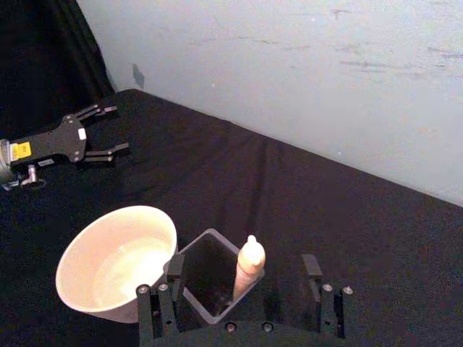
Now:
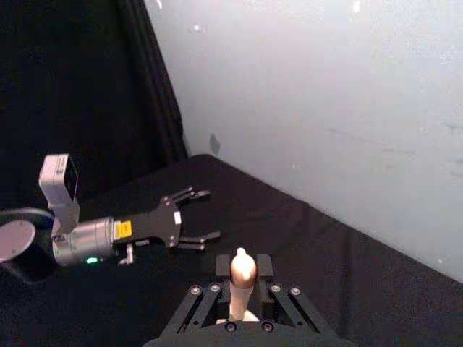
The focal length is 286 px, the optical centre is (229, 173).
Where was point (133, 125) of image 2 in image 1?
[43, 60]
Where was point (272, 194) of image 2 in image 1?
[196, 117]
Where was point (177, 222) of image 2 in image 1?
[82, 138]
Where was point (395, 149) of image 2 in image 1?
[294, 46]
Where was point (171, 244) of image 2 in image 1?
[76, 159]
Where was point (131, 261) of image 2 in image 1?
[33, 180]
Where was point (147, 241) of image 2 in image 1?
[51, 160]
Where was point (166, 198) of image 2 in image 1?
[68, 116]
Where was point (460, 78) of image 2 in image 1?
out of view
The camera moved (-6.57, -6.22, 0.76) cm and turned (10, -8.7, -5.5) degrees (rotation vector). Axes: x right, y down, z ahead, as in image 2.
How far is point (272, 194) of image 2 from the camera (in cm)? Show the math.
Same point in image 1: (196, 117)
Lens distortion: small
Corrected for the turn = (196, 117) rotated by (-10, 8.7, 5.5) degrees = (243, 167)
Shift in x = 243 - 272 = -29 px
Pixels from centre = 243 - 229 = 14 px
Depth = (focal length * move right - pixels from centre * move ahead) / shift = (286 * (-6.57) - 14 * 0.76) / (-29) = (-1879.02 - 10.64) / (-29) = -1889.66 / (-29) = 65.2 cm
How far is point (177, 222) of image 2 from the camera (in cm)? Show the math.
Same point in image 1: (82, 138)
Lens distortion: small
Corrected for the turn = (82, 138) rotated by (-10, 8.7, 5.5) degrees = (136, 178)
Shift in y = 178 - 222 = -44 px
Pixels from centre = 178 - 173 = 5 px
Depth = (focal length * move down - pixels from centre * move ahead) / shift = (286 * (-6.22) - 5 * 0.76) / (-44) = (-1778.92 - 3.8) / (-44) = -1782.72 / (-44) = 40.5 cm
